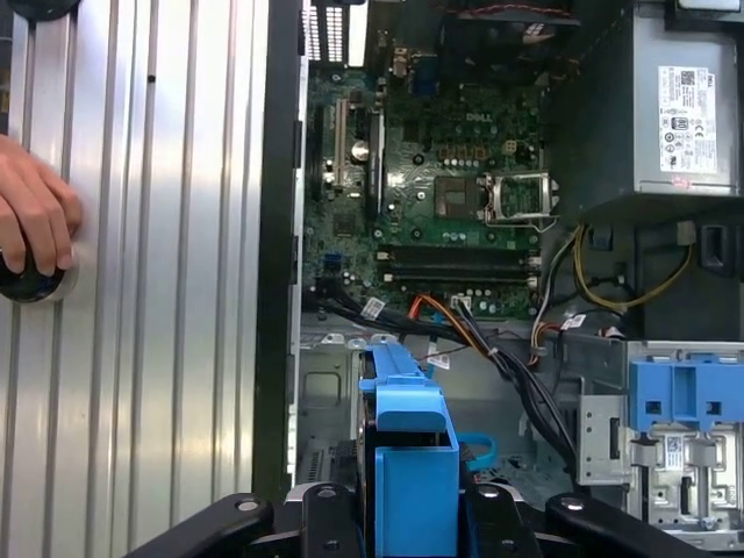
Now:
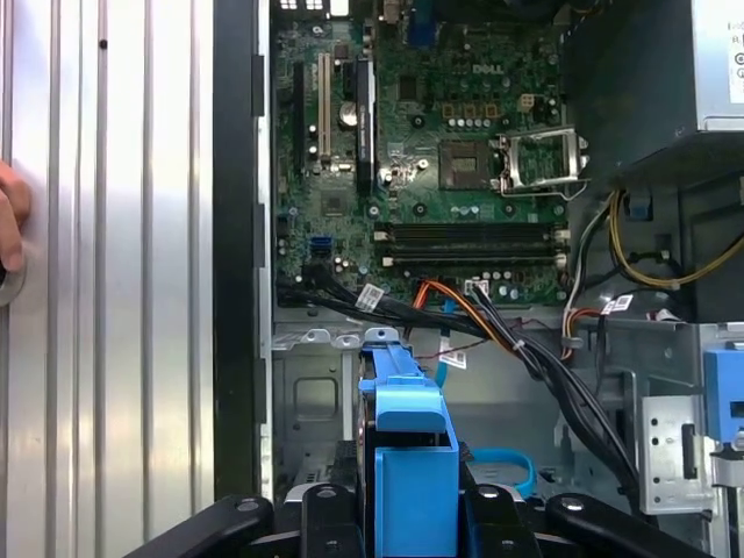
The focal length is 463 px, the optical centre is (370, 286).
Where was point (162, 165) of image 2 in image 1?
[198, 186]
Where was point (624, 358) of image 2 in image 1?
[578, 366]
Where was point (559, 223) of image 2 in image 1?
[533, 251]
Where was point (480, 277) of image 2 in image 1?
[464, 293]
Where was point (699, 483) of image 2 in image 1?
[620, 462]
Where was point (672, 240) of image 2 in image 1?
[627, 267]
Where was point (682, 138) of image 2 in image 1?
[624, 195]
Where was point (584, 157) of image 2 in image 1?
[555, 197]
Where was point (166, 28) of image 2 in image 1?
[206, 68]
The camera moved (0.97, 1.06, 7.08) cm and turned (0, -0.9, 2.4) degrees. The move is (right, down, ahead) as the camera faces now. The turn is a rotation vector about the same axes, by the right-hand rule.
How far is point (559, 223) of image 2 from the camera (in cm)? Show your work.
Match in image 1: (533, 251)
Lens distortion: small
Without the rotation = (533, 251) rotated by (0, 0.9, -2.4) degrees = (540, 244)
Disparity in y = 244 − 223 = 21 px
Pixels from centre = 244 − 286 = -42 px
Depth = (focal length × move down − pixels from centre × move ahead) / disparity = (463 × 1.06 − (-42) × 7.08) / 21 = (490.78 − (-297.36)) / 21 = 788.14 / 21 = 37.5 cm
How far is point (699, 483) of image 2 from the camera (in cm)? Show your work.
Match in image 1: (620, 462)
Lens distortion: small
Without the rotation = (620, 462) rotated by (0, 0.9, -2.4) degrees = (637, 453)
Disparity in x = 637 − 699 = -62 px
Pixels from centre = 637 − 370 = 267 px
Depth = (focal length × move right − pixels from centre × move ahead) / disparity = (463 × 0.97 − 267 × 7.08) / (-62) = (449.11 − 1890.36) / (-62) = -1441.25 / (-62) = 23.2 cm
